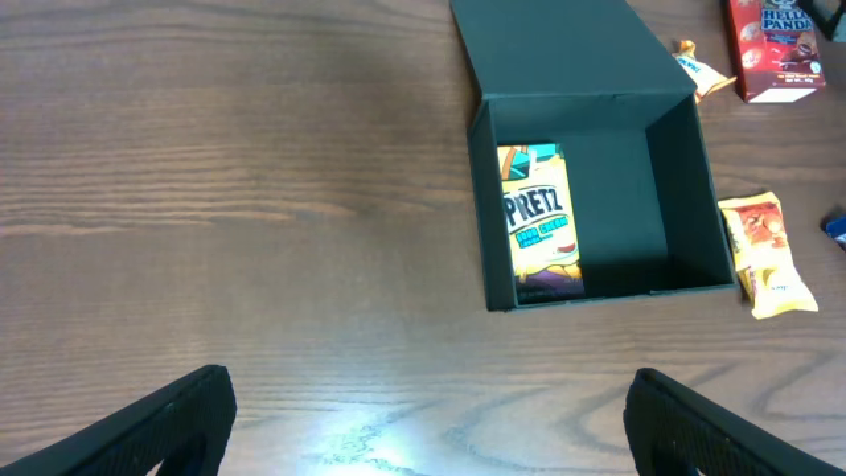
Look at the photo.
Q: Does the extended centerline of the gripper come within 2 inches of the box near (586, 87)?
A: no
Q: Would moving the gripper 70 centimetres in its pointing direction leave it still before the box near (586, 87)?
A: no
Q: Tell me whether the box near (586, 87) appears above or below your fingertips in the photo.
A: above
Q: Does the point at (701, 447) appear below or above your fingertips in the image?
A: below
